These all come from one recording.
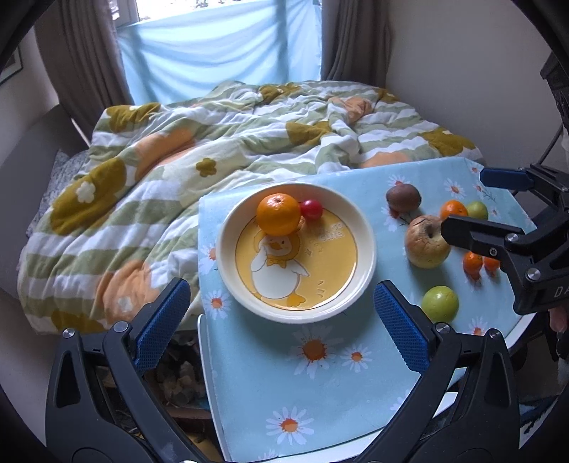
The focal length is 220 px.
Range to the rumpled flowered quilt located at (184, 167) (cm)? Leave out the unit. 61.9
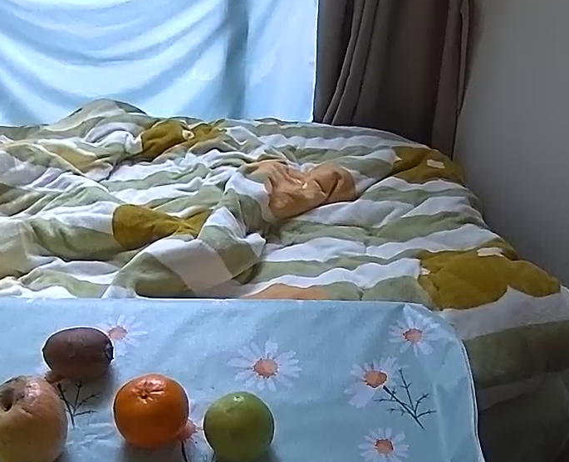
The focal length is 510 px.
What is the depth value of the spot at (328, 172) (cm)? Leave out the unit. 112.1
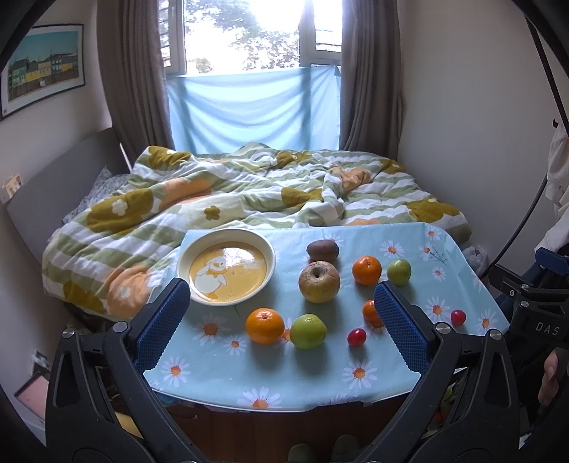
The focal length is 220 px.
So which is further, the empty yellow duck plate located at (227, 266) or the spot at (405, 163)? spot at (405, 163)
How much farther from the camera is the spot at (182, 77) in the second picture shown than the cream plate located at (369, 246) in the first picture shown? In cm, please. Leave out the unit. 135.4
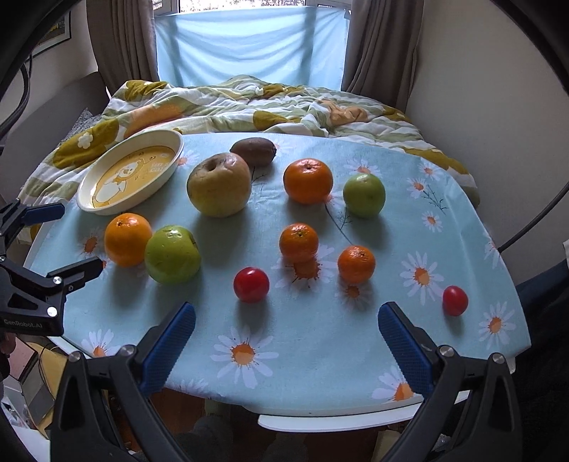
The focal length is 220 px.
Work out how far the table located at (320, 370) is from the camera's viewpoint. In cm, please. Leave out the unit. 15.6
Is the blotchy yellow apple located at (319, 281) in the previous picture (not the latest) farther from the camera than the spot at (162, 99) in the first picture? Nope
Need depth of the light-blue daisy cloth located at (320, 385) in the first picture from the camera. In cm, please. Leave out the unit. 19.1
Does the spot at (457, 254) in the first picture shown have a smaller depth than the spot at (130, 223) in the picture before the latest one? Yep
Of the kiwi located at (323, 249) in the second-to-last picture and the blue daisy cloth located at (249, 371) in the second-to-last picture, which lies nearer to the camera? blue daisy cloth
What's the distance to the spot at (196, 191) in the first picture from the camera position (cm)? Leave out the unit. 61.9
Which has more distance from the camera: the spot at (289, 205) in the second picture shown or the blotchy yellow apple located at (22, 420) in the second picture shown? spot at (289, 205) in the second picture shown
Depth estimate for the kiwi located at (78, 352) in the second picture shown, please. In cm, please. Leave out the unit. 39.9
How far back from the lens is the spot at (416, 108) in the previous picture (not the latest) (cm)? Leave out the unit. 109.8
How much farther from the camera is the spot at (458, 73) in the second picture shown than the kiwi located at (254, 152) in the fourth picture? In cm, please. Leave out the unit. 117.1
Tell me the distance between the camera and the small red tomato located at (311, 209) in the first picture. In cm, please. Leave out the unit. 30.1
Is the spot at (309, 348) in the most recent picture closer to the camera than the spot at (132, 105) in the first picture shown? Yep
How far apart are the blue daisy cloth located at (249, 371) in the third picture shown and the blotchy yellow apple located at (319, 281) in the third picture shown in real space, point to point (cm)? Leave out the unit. 18.2
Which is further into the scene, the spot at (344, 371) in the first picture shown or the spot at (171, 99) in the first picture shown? spot at (171, 99) in the first picture shown
